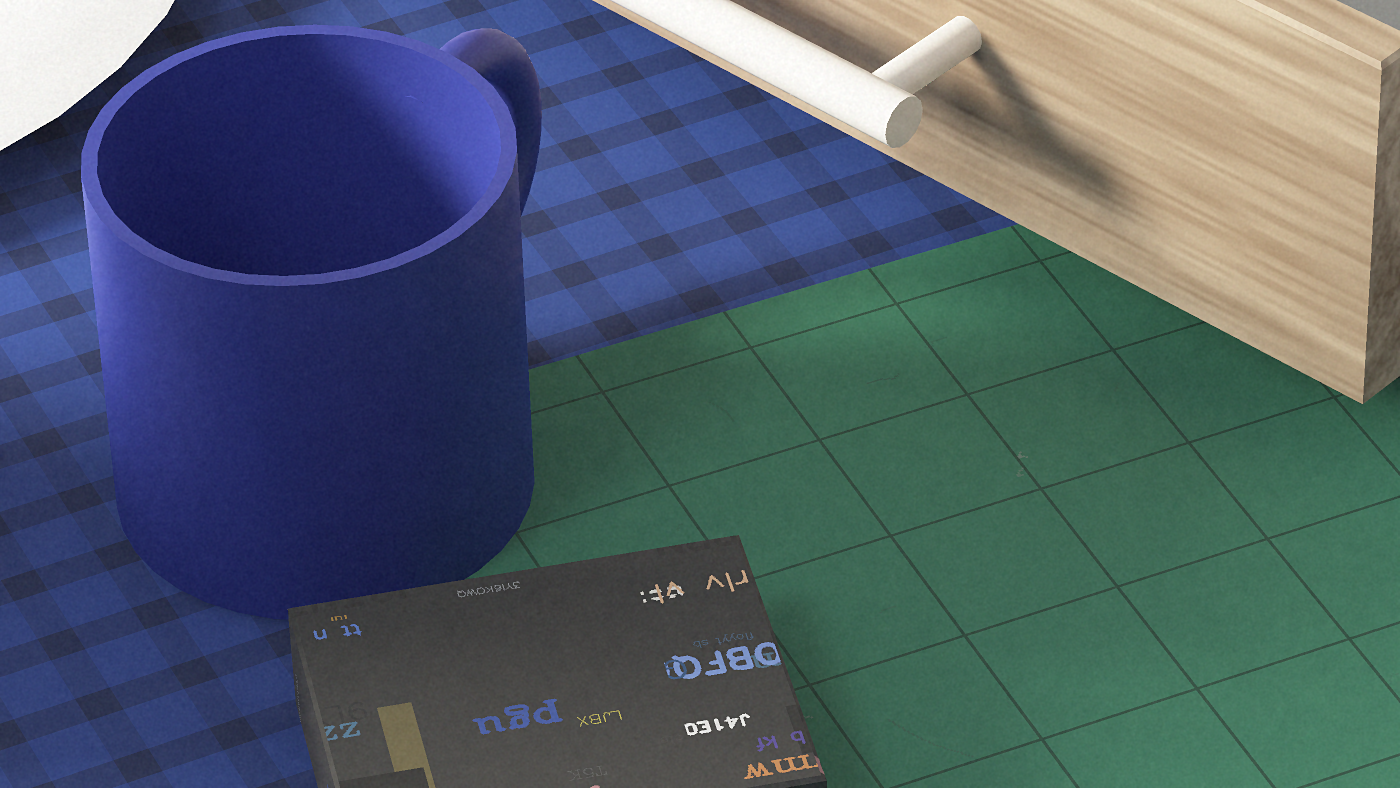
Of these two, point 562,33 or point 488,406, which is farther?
point 562,33

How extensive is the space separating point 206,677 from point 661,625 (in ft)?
0.301

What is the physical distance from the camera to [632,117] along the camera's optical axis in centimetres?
129.9

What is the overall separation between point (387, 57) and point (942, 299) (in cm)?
13.3

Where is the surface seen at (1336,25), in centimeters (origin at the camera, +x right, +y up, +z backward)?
(11.8, 6.8, -114.7)

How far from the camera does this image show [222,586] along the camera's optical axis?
1175 millimetres

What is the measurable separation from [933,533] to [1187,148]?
89mm

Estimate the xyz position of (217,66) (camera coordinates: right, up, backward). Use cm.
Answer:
(-9.2, 6.3, -118.5)

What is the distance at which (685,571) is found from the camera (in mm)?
1145

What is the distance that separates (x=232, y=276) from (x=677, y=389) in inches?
5.12

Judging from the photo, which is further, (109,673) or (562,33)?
(562,33)

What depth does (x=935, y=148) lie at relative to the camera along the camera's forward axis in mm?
1241

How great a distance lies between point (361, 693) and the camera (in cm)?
112.1

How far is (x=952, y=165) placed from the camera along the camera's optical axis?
1.240m

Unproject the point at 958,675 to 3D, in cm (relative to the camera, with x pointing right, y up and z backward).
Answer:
(4.8, -5.3, -115.8)

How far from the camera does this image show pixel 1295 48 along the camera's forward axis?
45.32 inches

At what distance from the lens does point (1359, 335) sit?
3.865ft

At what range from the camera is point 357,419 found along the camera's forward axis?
1.146 m

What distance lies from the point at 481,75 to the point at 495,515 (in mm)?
87

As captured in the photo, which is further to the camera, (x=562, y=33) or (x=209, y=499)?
(x=562, y=33)

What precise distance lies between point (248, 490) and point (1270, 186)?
20.2cm
